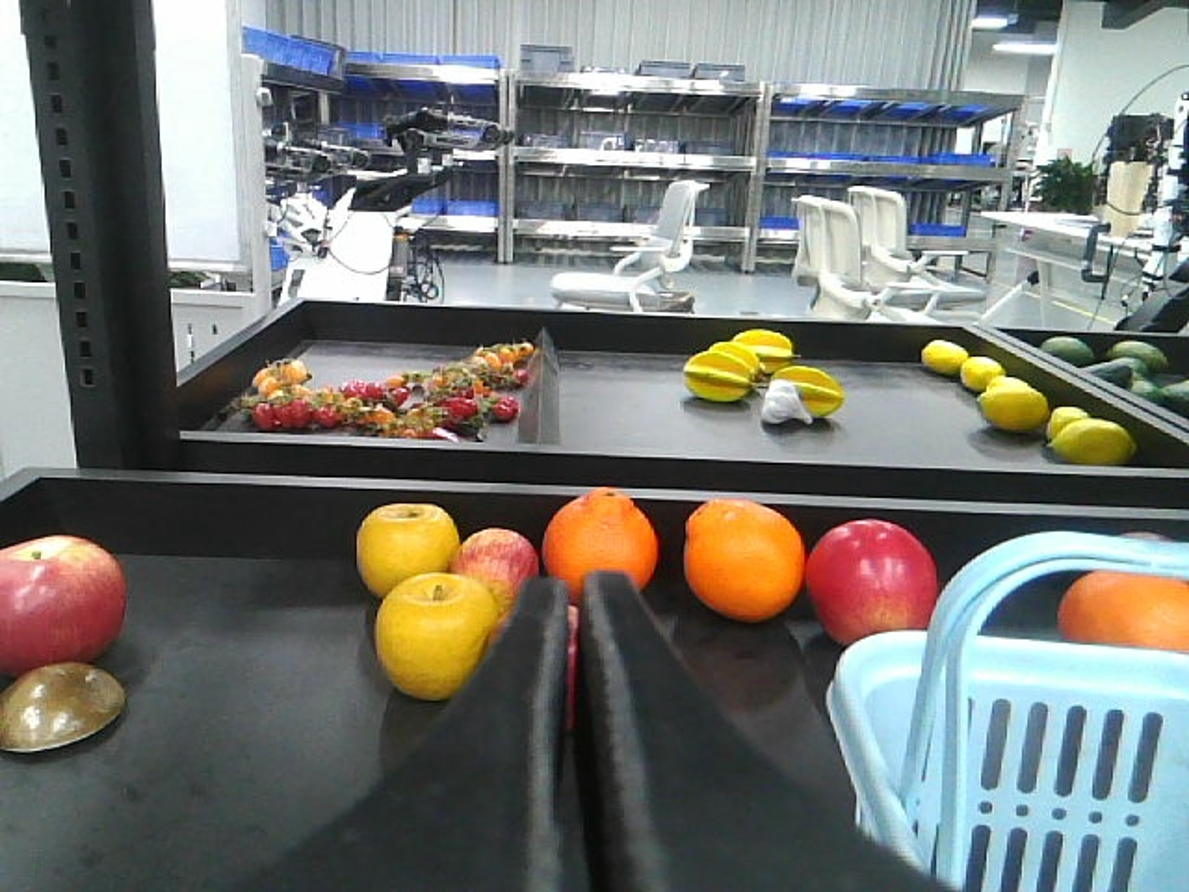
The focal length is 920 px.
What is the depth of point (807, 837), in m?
0.064
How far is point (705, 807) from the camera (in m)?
0.067
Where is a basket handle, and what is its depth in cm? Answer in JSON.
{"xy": [985, 584], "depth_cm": 28.6}
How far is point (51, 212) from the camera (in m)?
0.726
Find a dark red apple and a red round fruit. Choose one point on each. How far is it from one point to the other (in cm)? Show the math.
Dark red apple: pixel (64, 590), depth ≈ 58.3 cm
Red round fruit: pixel (868, 571), depth ≈ 66.0 cm
Gap in the image plane ≈ 52.9 cm
Depth gap = 66.0 − 58.3 = 7.7 cm
Straight-line distance = √(gap in the image plane² + depth gap²) = √(52.9² + 7.7²) = 53.5 cm
